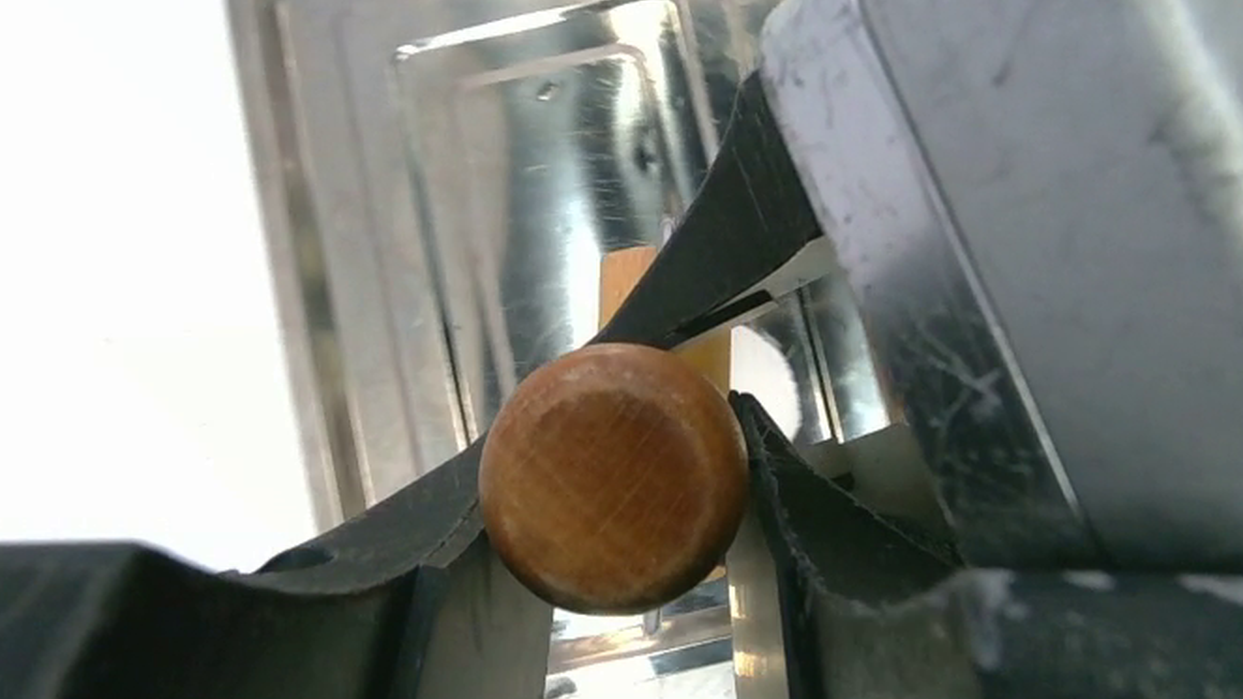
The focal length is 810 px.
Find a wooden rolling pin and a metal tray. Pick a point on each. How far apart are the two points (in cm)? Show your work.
Wooden rolling pin: pixel (615, 443), depth ≈ 9.3 cm
Metal tray: pixel (499, 21), depth ≈ 36.4 cm
Offset across the image ≈ 16.4 cm
Depth offset = 36.4 − 9.3 = 27.1 cm
Straight-line distance = √(offset across the image² + depth offset²) = √(16.4² + 27.1²) = 31.7 cm
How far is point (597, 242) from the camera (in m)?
0.35
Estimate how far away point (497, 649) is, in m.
0.10
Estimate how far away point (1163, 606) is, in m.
0.03
